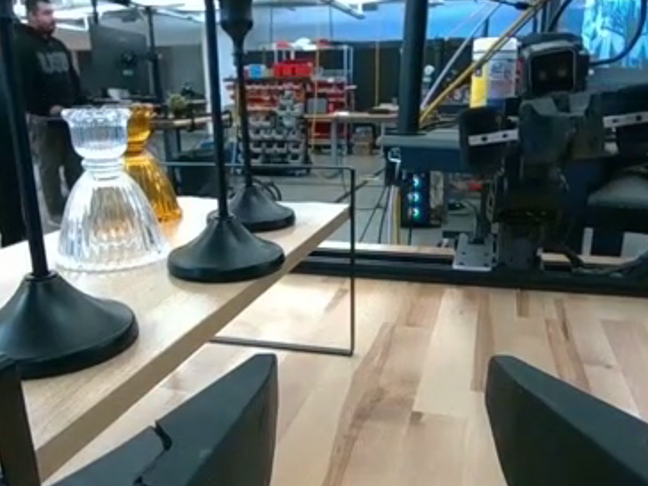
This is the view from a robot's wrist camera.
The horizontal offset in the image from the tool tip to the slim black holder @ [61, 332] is 12 cm left.
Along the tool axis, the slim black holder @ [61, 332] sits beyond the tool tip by 12 cm.
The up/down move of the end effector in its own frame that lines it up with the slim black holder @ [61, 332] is 5 cm down.
